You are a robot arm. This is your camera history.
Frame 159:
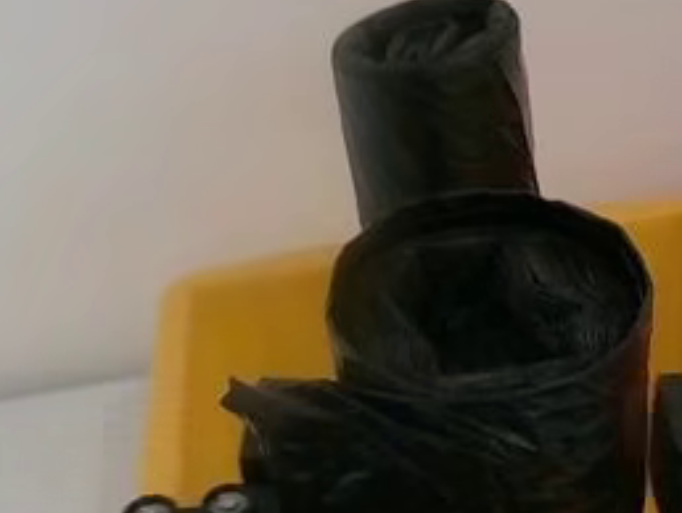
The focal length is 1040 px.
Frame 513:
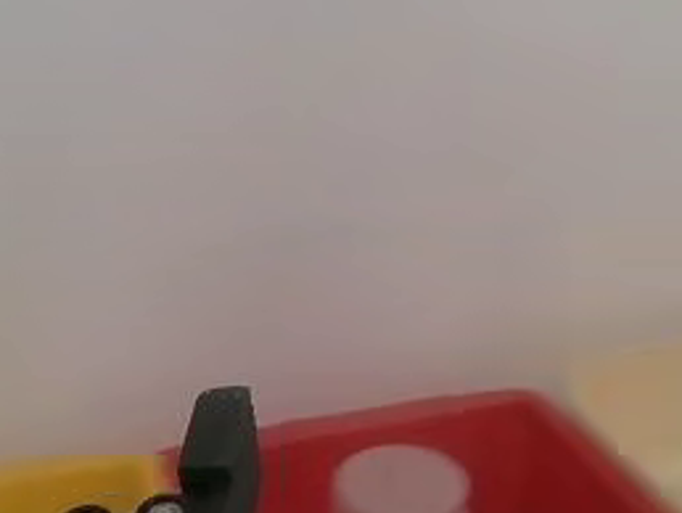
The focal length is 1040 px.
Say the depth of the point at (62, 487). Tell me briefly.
44.5cm from the camera.
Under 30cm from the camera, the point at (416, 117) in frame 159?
yes
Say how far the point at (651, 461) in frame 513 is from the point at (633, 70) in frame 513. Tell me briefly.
About 20.4cm, straight-line.
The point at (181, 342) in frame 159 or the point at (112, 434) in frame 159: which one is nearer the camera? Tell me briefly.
That would be the point at (181, 342) in frame 159.
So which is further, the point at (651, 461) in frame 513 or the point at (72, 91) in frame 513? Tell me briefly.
It would be the point at (651, 461) in frame 513.
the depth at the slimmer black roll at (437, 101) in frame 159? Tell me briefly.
Roughly 22.6cm from the viewpoint.
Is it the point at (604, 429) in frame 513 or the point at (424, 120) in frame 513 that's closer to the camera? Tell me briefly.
The point at (424, 120) in frame 513 is closer to the camera.
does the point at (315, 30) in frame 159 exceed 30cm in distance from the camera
yes
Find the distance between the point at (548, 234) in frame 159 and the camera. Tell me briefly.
Somewhere near 15.8cm.
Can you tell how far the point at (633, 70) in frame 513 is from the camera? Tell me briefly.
Looks like 51.9cm.
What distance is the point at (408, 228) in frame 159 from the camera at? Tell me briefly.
Looks like 16.4cm.
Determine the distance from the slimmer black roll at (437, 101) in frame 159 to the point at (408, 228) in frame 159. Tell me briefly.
Close to 6.9cm.
